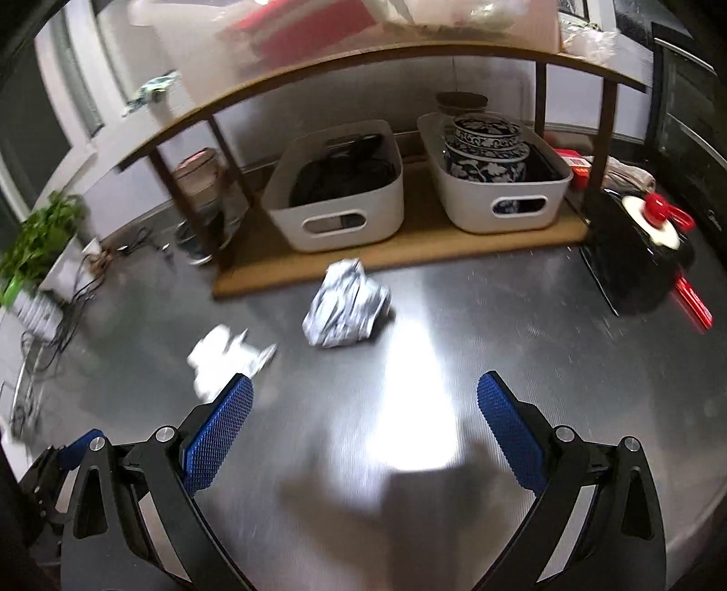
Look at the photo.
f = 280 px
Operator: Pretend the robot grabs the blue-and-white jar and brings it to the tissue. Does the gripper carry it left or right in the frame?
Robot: Left
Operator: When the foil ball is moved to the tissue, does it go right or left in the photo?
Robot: Left
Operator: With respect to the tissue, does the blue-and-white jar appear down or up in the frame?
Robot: Up
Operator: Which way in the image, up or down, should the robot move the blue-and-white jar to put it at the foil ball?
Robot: Down
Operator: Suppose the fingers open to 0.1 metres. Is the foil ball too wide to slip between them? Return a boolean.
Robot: False
